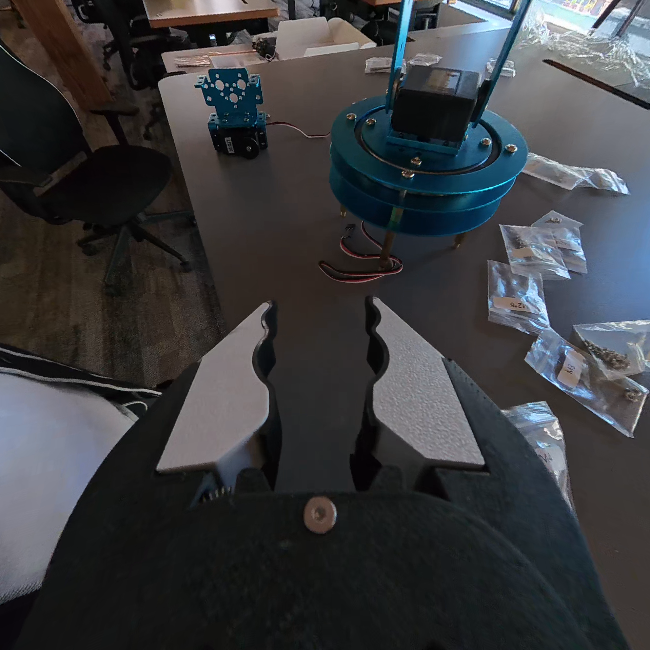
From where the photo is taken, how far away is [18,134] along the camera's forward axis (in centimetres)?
108.5

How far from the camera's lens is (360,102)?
0.195m

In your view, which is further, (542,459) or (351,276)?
(351,276)

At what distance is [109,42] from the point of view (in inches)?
130.18

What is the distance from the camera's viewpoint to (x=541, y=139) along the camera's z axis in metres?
0.315

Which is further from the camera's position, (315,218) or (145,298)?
(145,298)

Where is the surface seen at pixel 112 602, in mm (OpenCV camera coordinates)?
(-31, 41, 41)

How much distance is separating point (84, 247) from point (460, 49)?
6.482ft

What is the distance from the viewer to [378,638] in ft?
0.124

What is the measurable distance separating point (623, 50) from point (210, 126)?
2.066 feet

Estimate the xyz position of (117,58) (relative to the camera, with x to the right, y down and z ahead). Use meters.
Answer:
(-2.412, -3.102, 3.161)

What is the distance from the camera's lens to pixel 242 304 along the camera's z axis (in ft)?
0.643

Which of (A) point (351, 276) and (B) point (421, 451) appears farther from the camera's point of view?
(A) point (351, 276)

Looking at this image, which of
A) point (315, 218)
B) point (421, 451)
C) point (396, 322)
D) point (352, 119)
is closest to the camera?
point (421, 451)

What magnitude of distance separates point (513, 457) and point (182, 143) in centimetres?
39.3

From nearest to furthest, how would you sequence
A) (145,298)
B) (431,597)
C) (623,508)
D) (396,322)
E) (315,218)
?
(431,597)
(396,322)
(623,508)
(315,218)
(145,298)

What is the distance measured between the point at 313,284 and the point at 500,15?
4.966m

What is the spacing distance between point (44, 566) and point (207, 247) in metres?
0.201

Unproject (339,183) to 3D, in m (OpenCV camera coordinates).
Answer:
(0.010, -0.092, 0.177)

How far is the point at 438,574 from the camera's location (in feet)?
0.142

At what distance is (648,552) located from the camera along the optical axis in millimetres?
126

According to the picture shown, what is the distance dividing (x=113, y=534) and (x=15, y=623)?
0.118m

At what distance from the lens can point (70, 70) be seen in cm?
229.1
